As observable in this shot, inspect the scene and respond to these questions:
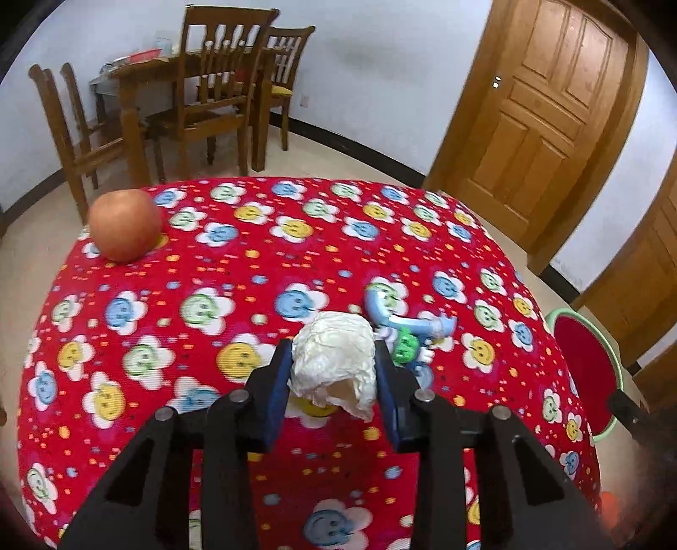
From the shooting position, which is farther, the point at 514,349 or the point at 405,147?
the point at 405,147

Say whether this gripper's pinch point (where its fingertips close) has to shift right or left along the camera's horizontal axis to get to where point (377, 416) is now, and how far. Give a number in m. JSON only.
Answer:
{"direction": "right", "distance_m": 0.027}

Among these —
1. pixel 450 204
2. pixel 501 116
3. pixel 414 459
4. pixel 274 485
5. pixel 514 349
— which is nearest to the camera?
pixel 274 485

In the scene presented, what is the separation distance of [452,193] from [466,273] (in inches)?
65.86

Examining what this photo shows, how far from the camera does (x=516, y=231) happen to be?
1467mm

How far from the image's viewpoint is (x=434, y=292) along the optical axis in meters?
0.231

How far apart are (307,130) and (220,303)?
2.046 m

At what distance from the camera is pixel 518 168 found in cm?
125.5

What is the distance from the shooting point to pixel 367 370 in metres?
0.099

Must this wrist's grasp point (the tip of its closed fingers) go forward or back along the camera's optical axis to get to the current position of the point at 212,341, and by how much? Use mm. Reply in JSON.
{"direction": "forward", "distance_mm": 29}

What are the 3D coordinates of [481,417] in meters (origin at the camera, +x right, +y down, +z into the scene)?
(0.047, 0.045, 0.066)

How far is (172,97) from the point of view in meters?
1.463

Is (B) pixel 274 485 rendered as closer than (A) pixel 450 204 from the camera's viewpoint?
Yes

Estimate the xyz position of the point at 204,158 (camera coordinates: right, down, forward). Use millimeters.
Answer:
(-858, -797, 1418)

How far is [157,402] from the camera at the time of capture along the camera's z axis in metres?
0.121

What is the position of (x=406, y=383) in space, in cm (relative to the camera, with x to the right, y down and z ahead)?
(2.5, 3.6, 8.4)

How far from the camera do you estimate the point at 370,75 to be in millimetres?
1296

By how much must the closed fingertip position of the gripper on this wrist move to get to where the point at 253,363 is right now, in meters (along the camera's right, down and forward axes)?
(-0.053, 0.019, 0.026)

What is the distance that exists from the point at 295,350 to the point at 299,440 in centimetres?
6.7

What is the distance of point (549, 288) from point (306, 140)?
2070mm

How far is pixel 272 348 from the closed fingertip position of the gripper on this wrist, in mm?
56

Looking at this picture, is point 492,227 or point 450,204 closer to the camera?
point 450,204

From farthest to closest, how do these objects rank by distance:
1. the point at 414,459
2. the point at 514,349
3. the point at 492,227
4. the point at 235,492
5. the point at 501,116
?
1. the point at 492,227
2. the point at 501,116
3. the point at 514,349
4. the point at 414,459
5. the point at 235,492

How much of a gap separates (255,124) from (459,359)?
142.5 centimetres

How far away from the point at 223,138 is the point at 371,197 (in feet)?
6.141

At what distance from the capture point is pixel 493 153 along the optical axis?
1.318 m

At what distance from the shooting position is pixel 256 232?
238 mm
